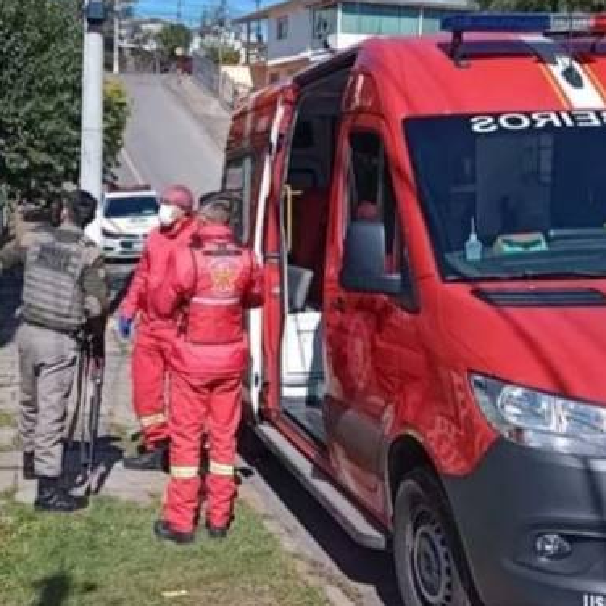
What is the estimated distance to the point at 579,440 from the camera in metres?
3.88

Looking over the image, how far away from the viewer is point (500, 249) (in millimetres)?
4916

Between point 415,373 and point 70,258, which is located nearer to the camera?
point 415,373

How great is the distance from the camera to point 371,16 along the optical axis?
54102 millimetres

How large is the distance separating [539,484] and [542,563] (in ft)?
0.85

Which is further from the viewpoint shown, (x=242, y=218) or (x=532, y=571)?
(x=242, y=218)

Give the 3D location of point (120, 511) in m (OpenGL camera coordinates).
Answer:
(-0.99, -1.12, -6.85)

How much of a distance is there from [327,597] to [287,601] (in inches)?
6.9

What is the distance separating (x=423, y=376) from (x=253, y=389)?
3097mm

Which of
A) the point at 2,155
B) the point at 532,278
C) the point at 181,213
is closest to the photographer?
the point at 532,278

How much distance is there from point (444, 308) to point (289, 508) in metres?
3.02

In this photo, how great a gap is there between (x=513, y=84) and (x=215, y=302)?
70.9 inches

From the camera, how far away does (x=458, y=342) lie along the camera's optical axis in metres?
4.34

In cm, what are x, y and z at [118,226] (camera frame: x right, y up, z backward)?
(-414, 172, -2820)

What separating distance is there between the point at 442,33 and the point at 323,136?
101 inches

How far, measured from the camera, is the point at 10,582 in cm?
552

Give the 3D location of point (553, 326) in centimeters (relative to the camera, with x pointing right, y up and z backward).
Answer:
(83, -8, -419)

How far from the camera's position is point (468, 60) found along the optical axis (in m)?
5.53

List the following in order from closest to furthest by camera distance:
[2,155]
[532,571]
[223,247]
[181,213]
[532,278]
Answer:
[532,571] → [532,278] → [223,247] → [181,213] → [2,155]

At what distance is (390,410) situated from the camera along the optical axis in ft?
16.2

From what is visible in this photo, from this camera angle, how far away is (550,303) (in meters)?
4.37

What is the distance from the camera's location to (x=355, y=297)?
545cm
